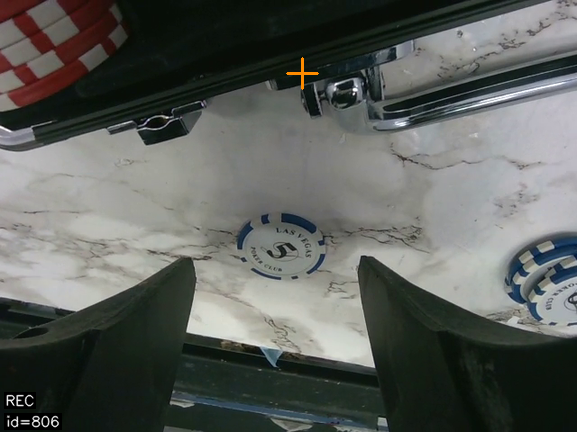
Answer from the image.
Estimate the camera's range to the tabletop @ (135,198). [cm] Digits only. 14.8
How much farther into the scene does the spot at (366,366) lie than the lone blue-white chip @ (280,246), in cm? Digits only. 6.9
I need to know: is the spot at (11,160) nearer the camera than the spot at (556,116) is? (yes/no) no
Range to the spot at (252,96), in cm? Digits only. 11.7
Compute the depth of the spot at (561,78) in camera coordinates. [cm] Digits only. 10.0
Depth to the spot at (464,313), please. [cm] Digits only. 8.5
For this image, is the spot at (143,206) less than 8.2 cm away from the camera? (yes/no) no
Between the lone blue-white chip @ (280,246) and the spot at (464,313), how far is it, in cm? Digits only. 8.8
